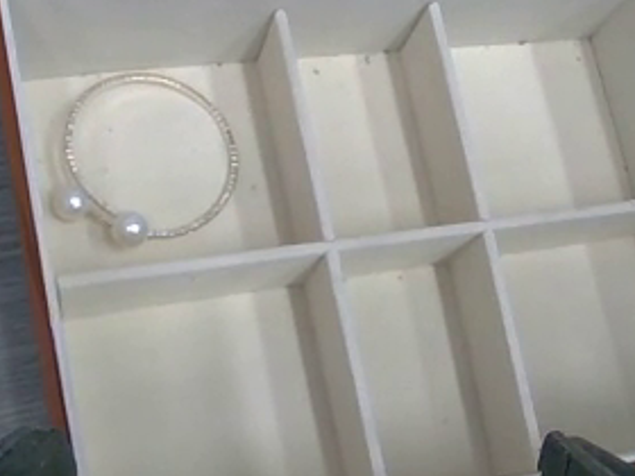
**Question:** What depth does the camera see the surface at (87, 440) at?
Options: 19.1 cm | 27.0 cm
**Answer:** 27.0 cm

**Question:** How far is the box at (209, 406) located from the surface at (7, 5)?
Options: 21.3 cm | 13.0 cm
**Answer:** 13.0 cm

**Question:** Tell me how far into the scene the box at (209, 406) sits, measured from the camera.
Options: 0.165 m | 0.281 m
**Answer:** 0.281 m

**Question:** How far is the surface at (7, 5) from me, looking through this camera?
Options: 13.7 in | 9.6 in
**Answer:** 9.6 in

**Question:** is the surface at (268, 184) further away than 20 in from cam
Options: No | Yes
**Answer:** No

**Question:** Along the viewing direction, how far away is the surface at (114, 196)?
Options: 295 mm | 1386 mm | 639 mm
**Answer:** 295 mm

